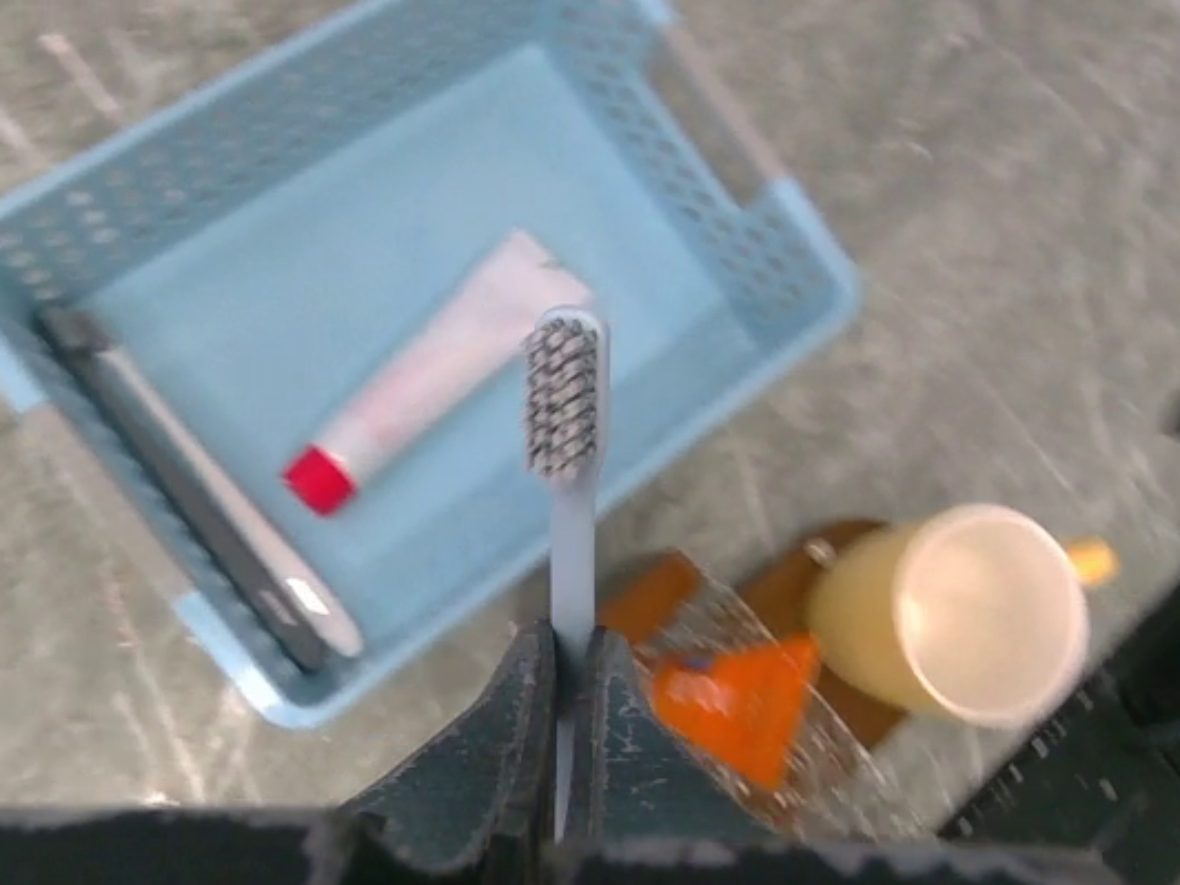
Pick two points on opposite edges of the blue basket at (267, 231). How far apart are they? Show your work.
Physical size ≈ 29.5 cm
Edge pixels: (94, 509), (696, 54)
Size in pixels = √((696 − 94)² + (509 − 54)²) = 755 px
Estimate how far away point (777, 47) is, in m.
0.510
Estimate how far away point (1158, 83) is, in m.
0.581
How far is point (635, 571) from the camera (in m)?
0.458
